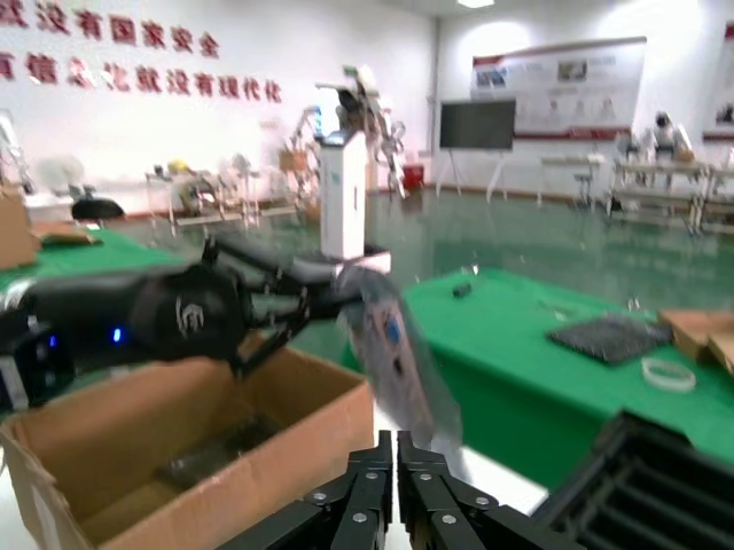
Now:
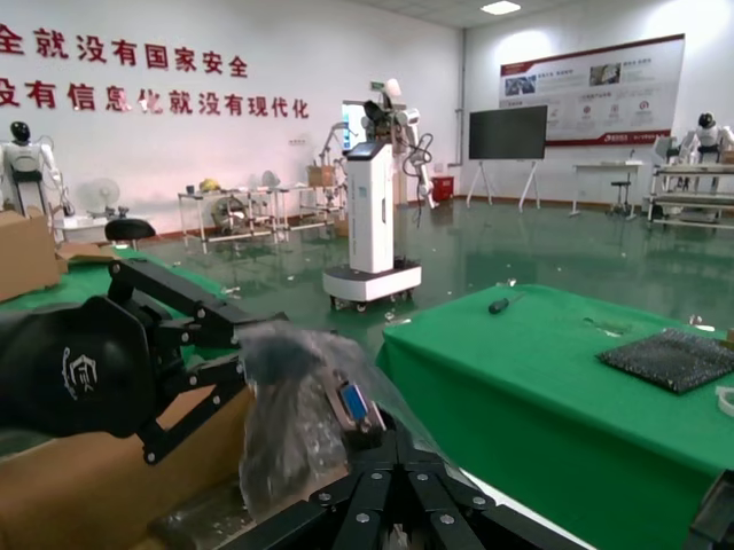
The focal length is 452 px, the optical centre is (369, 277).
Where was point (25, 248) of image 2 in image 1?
[0, 225]
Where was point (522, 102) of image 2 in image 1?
[492, 94]
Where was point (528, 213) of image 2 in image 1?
[495, 204]
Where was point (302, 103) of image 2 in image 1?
[274, 85]
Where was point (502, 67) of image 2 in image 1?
[474, 58]
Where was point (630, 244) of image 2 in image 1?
[589, 236]
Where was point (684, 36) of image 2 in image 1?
[645, 38]
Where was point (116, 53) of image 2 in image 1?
[79, 24]
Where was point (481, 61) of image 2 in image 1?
[453, 52]
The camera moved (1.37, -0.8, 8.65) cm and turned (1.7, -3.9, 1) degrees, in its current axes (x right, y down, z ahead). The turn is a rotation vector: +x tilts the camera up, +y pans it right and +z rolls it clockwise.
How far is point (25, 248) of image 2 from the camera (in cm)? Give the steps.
Match in image 1: (0, 225)
Lens distortion: small
Corrected for the turn = (0, 225) rotated by (-1.7, 3.9, -1) degrees = (49, 247)
Parallax in x = 49 - 25 = 24 px
Pixels from centre = 49 - 369 = -320 px
Depth = (focal length × move right - pixels from centre × move ahead) / parallax = (452 × 1.37 - (-320) × 8.65) / 24 = (619.24 - (-2768)) / 24 = 3387.24 / 24 = 141.1 cm
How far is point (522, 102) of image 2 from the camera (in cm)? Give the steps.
Match in image 1: (492, 94)
Lens distortion: small
Corrected for the turn = (492, 94) rotated by (-1.7, 3.9, -1) degrees = (521, 103)
Parallax in x = 521 - 522 = -1 px, too small to triangulate
Depth by eye ≈ 696.3 cm
